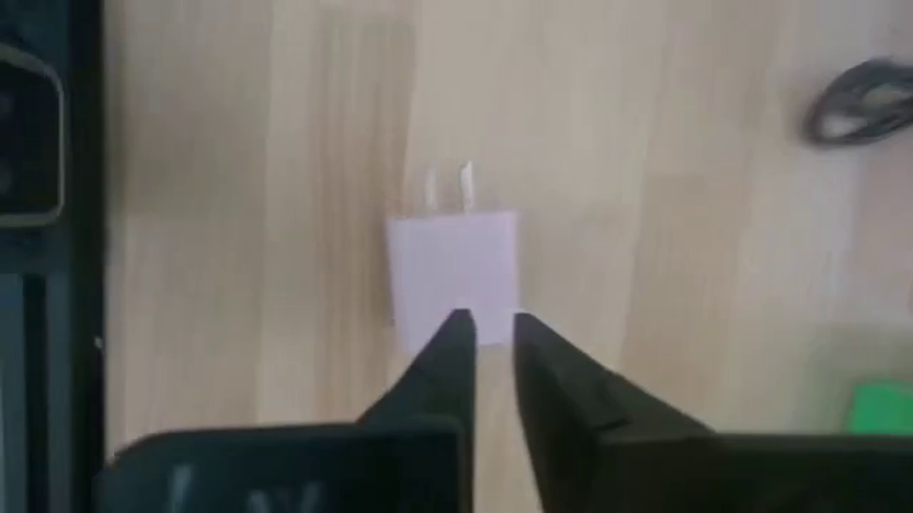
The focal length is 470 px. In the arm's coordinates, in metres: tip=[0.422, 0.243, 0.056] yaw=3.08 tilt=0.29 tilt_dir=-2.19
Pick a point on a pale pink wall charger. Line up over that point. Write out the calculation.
Pale pink wall charger: at (451, 250)
Where the gripper would land: (459, 287)
Error right in the image ≈ -0.004 m
Error up in the image ≈ 0.014 m
Image right, in the arm's axes = (cos(yaw), sin(yaw)) = (cos(3.08), sin(3.08)) = (-0.998, 0.062)
Image up, in the arm's axes = (-sin(yaw), cos(yaw)) = (-0.062, -0.998)
Move = error right * image right + error up * image up = -0.004 * (-0.998, 0.062) + 0.014 * (-0.062, -0.998) = (0.003, -0.014) m
Goal = tip + move = (0.422, 0.243) + (0.003, -0.014) = (0.425, 0.229) m
Length of the move = sqrt(0.003^2 + (-0.014)^2) = 0.014 m
Lined up before moving (within 0.02 m)? 0.014 < 0.02, so yes
